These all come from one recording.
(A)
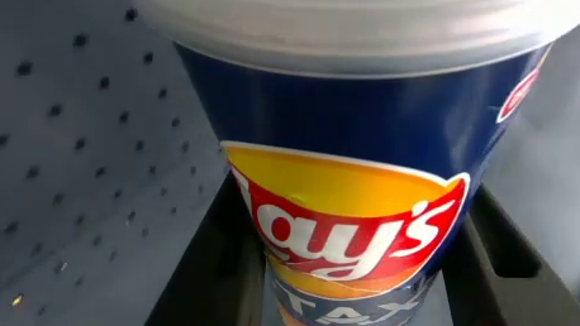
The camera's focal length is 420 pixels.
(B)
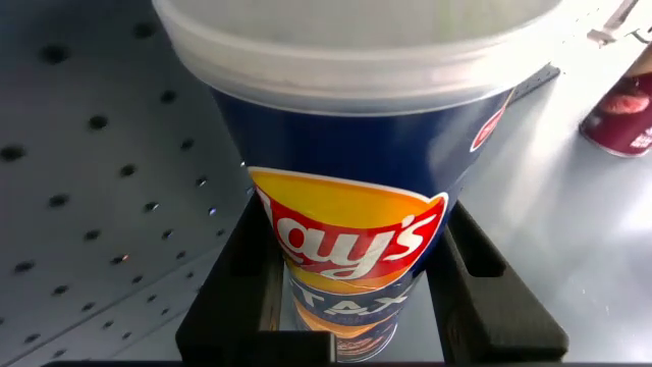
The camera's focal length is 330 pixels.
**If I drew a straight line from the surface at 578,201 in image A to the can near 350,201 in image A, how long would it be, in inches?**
approximately 12.6 inches

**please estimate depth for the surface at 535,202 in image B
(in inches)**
approximately 12.3 inches

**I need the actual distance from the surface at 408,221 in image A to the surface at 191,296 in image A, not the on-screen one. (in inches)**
approximately 1.6 inches

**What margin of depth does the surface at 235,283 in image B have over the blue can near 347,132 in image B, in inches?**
approximately 1.0 inches

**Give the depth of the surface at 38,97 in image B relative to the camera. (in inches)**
approximately 3.8 inches

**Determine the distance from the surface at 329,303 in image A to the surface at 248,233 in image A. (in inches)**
approximately 0.9 inches

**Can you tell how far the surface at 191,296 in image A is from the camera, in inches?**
approximately 2.9 inches

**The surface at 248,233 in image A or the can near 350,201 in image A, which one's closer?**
the can near 350,201 in image A

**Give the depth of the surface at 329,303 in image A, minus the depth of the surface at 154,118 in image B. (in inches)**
-1.3 inches

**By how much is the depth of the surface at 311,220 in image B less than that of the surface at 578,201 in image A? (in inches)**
9.2 inches

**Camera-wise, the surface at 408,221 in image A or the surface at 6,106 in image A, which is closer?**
the surface at 408,221 in image A

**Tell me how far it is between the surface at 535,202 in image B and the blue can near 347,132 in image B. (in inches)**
approximately 12.9 inches

